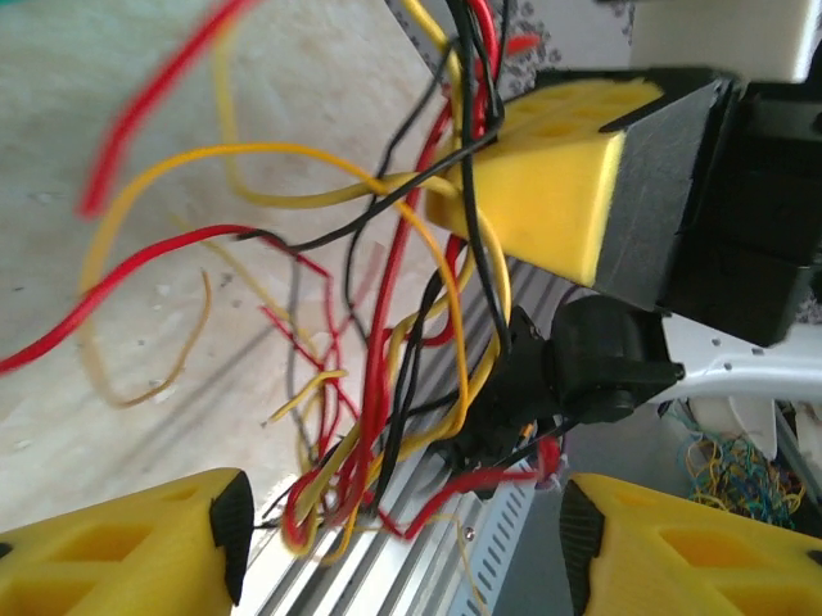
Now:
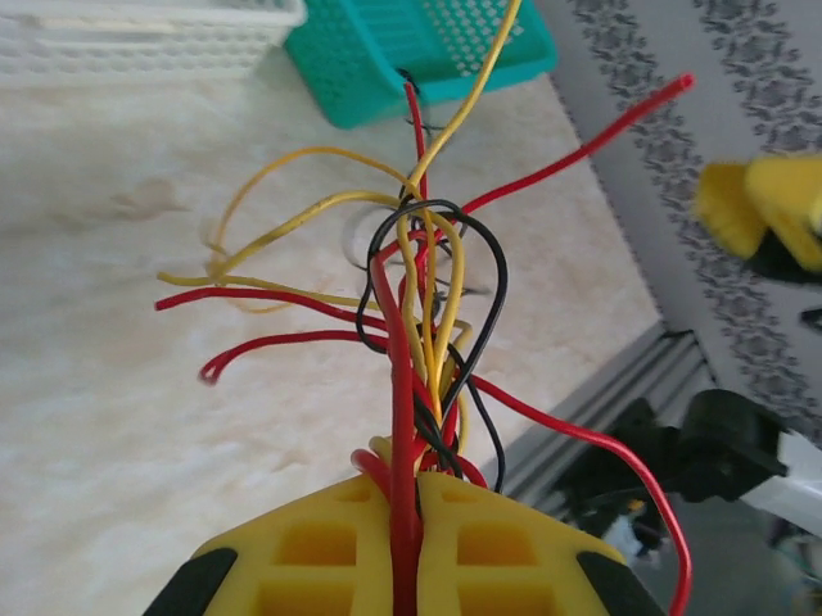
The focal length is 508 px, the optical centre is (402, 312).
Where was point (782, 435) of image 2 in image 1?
[665, 322]
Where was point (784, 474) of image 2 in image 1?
[680, 376]
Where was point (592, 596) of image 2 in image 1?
on the gripper
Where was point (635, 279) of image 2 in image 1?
hidden
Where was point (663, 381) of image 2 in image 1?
[534, 279]
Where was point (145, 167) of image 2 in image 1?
out of view
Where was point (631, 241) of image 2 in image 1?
hidden
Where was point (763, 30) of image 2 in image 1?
out of view
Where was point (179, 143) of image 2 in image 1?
out of view
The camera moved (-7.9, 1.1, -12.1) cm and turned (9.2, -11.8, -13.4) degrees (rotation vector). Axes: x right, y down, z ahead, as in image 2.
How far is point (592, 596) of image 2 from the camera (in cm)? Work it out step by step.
Match in image 1: it moves with the camera, so can't triangulate
Depth by eye ≈ 5.5 cm
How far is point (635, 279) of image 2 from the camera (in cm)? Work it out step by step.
Match in image 1: hidden, so can't triangulate
Depth by eye ≈ 68.5 cm
